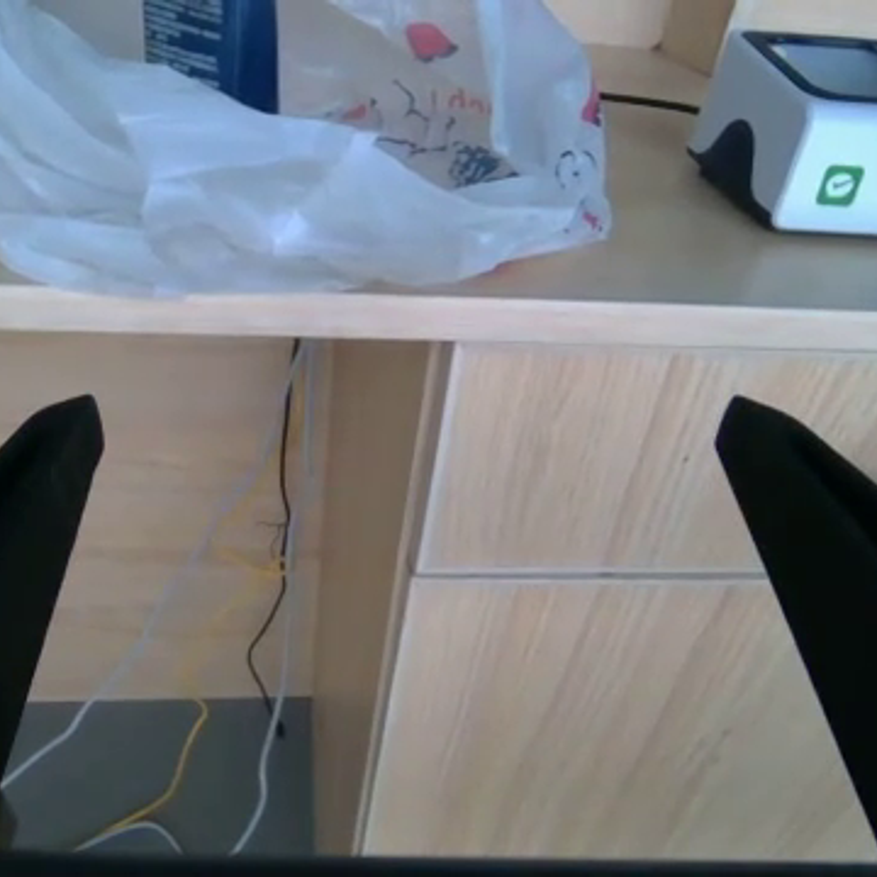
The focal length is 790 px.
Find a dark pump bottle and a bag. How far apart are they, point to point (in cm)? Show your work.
Dark pump bottle: pixel (208, 35), depth ≈ 30.2 cm
Bag: pixel (101, 215), depth ≈ 27.5 cm
Offset across the image ≈ 8.6 cm
Depth offset = 30.2 - 27.5 = 2.7 cm
Distance = √(offset across the image² + depth offset²) = √(8.6² + 2.7²) = 9.0 cm
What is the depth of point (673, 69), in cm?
59.2
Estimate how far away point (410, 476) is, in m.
0.36
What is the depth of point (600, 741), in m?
0.47
